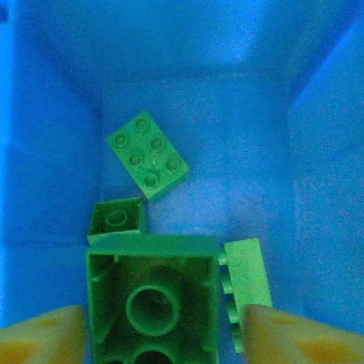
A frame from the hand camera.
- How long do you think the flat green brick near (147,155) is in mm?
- 49 mm
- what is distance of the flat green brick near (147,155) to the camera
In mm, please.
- 196 mm
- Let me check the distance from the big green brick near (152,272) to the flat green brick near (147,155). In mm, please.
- 113 mm
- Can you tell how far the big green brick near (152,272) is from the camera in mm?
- 94 mm
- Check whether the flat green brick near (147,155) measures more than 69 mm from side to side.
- no
